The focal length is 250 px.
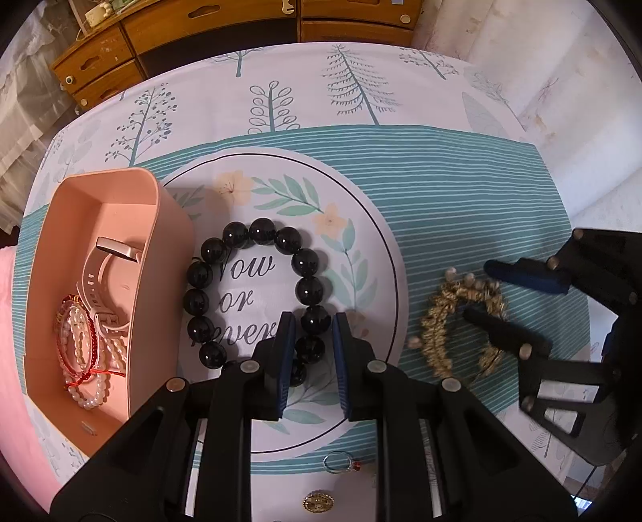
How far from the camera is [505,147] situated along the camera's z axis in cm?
17.7

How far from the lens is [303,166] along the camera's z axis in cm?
15.7

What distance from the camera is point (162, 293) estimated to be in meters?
0.106

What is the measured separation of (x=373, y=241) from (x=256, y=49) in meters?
0.256

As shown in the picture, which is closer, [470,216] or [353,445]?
[353,445]

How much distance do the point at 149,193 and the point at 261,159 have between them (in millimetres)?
80

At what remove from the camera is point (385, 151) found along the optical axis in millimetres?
164

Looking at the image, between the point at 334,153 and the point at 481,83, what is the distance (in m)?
0.263

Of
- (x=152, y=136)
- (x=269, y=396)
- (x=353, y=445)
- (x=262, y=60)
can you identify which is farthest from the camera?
(x=262, y=60)

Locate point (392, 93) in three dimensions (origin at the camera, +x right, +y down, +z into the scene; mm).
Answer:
(72, -147, 185)

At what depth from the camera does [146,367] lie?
8.8 cm

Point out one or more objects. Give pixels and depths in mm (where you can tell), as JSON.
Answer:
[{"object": "gold brooch", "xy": [318, 503]}, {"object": "black bead bracelet", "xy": [257, 297]}, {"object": "red bracelet", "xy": [94, 341]}, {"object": "pink box", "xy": [169, 225], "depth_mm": 108}, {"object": "watch", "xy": [104, 289], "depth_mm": 128}, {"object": "ring", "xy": [339, 462]}]

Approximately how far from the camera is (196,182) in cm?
15.3

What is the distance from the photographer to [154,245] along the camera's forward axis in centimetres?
9.7

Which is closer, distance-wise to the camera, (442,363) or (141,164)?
(442,363)

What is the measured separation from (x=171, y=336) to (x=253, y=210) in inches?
3.53

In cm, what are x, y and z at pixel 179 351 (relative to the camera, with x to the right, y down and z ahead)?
(-8.0, 5.8, 12.2)

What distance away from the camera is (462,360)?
124mm
